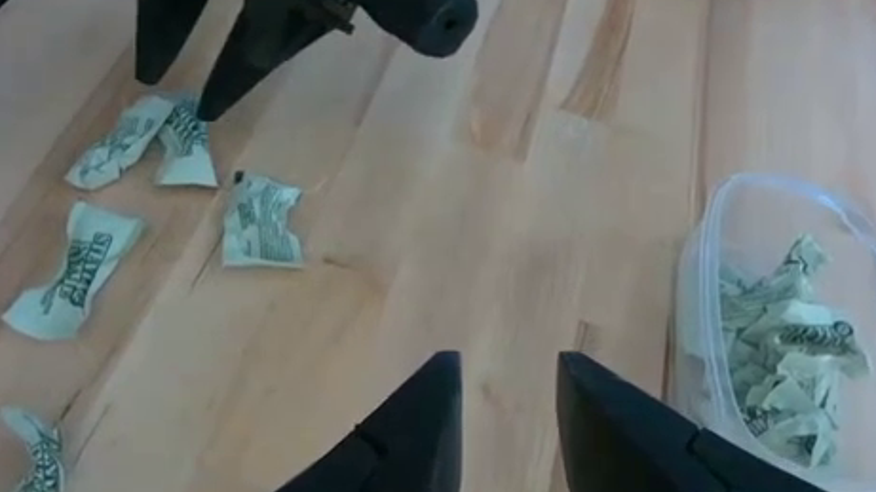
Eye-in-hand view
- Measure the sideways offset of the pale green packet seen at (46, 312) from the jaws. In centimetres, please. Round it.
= left 17
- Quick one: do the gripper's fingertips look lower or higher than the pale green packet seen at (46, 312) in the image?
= lower
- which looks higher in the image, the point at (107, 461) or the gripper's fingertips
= the gripper's fingertips
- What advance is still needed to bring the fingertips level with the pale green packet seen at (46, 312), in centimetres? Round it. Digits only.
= 12
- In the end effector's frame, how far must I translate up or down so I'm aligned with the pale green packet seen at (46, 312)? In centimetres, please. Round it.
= down 4
